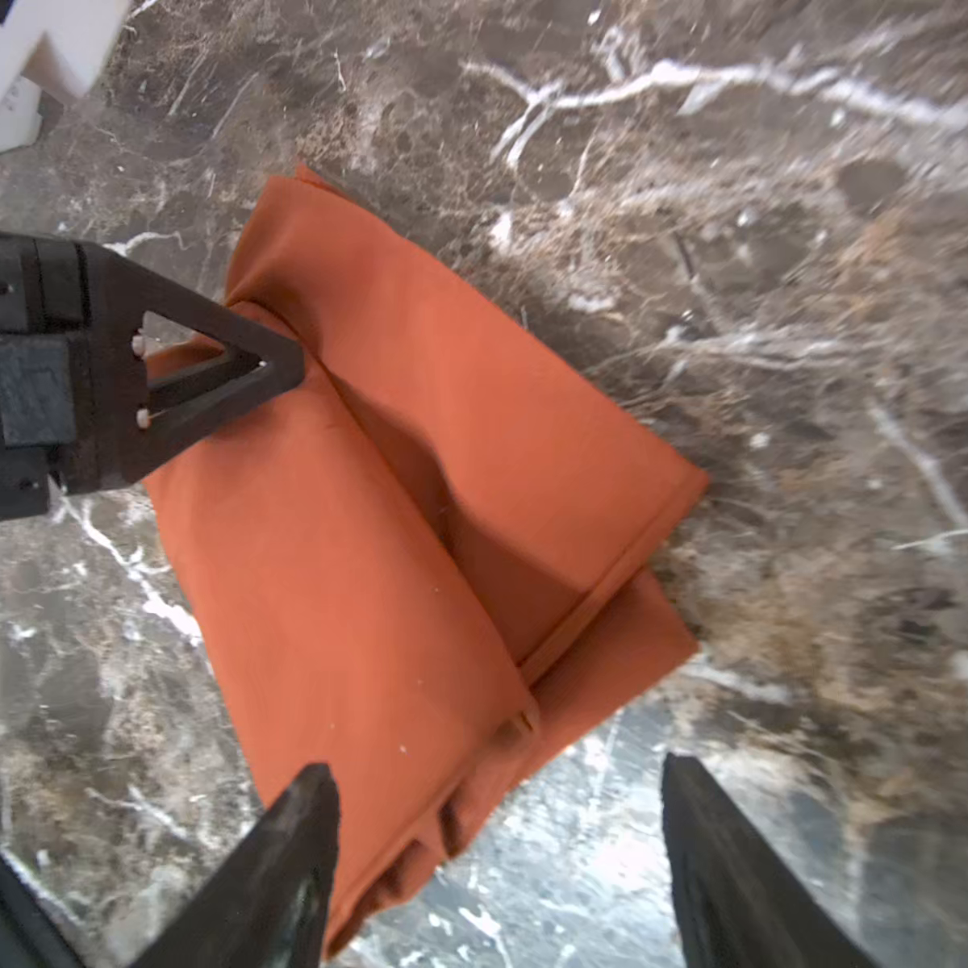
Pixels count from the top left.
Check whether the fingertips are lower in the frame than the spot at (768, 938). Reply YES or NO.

NO.

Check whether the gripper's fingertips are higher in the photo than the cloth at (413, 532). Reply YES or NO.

NO.

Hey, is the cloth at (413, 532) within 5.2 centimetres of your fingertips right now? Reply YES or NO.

NO.

